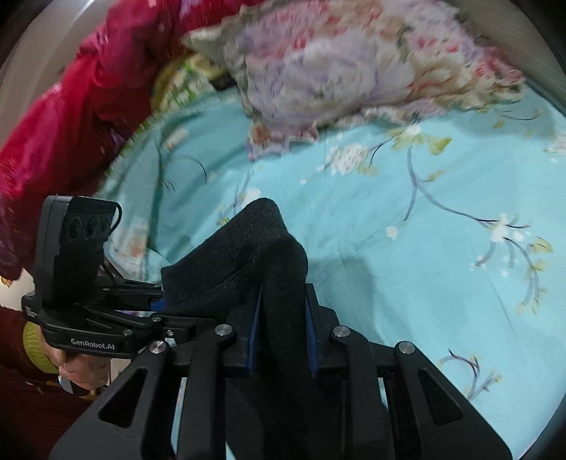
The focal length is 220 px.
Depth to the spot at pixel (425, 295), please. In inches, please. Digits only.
5.3

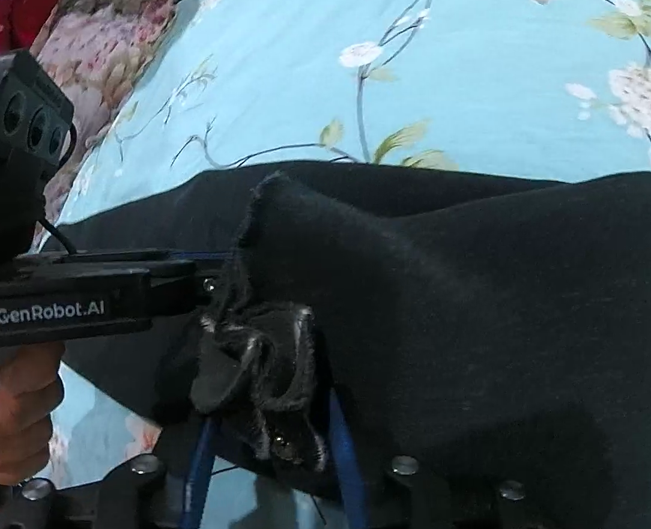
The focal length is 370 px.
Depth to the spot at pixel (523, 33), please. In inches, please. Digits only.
6.5

